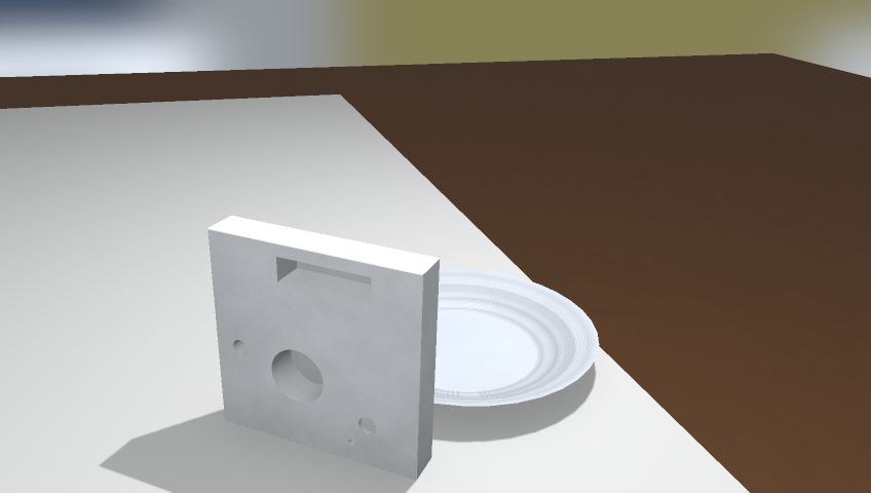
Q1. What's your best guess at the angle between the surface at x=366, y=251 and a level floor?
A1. 0°

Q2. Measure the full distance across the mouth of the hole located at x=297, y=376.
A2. 4 centimetres

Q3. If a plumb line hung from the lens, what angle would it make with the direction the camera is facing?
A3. 66°

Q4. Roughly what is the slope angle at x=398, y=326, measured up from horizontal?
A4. 90°

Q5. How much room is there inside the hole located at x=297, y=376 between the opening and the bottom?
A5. 2 centimetres

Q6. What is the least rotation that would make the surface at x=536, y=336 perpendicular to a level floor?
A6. 70°

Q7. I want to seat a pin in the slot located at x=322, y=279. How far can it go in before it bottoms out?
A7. 2 centimetres

